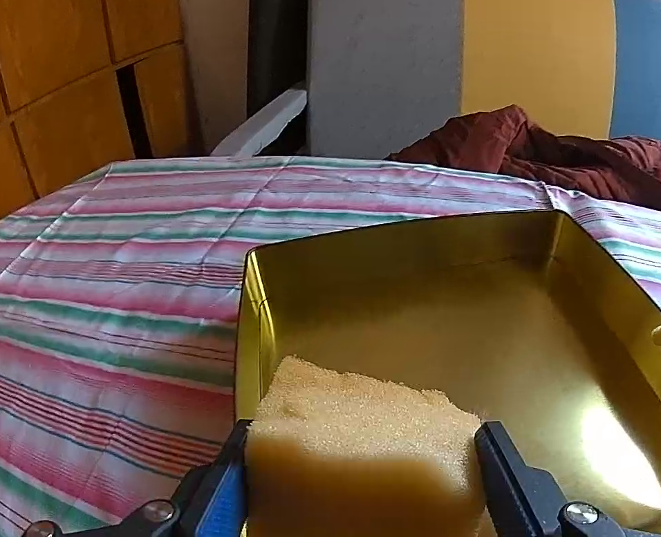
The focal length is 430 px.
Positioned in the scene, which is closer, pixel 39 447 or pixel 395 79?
pixel 39 447

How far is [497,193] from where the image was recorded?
18.83 inches

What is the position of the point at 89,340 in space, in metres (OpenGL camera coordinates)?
(-0.223, -0.060, -0.342)

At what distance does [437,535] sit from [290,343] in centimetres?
23.5

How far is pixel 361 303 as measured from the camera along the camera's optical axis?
0.342 meters

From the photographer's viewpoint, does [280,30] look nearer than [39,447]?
No

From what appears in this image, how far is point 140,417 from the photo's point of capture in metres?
0.270

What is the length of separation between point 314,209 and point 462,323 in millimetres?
229

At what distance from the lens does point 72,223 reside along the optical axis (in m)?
0.545

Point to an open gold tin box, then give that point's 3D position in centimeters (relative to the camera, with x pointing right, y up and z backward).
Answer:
(440, 273), at (9.5, -0.4, -36.2)

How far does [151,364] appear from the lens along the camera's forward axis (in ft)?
1.023

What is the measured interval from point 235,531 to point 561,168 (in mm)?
637

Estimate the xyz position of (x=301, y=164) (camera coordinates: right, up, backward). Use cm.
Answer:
(-4.2, 14.5, -58.3)

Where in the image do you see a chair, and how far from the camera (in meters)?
(509,51), 0.848 meters

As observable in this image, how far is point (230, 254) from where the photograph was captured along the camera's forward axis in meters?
0.421

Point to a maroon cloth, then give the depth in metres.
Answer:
(578, 164), 0.581 metres

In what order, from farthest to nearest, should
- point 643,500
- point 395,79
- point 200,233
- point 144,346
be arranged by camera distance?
point 395,79, point 200,233, point 144,346, point 643,500

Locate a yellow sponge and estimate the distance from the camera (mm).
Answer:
(364, 454), 95 mm

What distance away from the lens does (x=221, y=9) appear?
3.907 feet

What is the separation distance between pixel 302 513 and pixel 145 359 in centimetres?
26.8

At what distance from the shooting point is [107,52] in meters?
0.918
